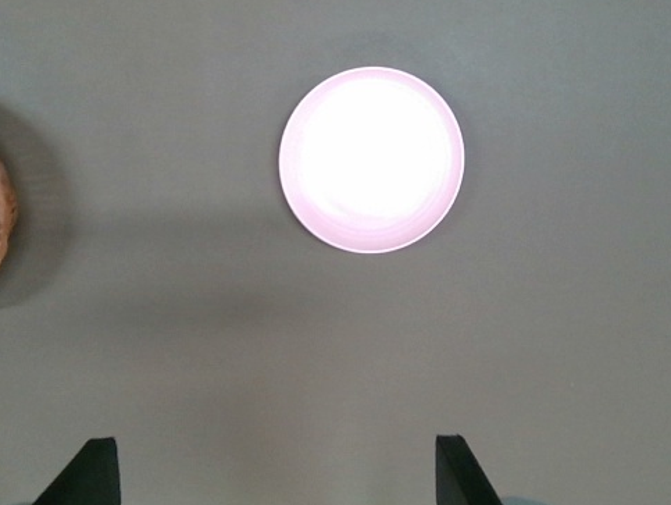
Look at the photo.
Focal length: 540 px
The spot at pixel [461, 317] — depth?
64.2 cm

I'd like the distance from the camera to the pink plate at pixel [373, 157].
59.2 cm

Please determine how far apart the pink plate at pixel [373, 157] and the spot at pixel [142, 390] are.
39.7 cm

Q: distance between the spot at pixel [243, 84] and the spot at pixel [25, 455]?
54.4 cm

Estimate the true distance between the spot at pixel [379, 494] and the spot at pixel [253, 472].
16.5 cm

In this picture, how far from the camera is the spot at pixel [25, 455]?
67.2 cm

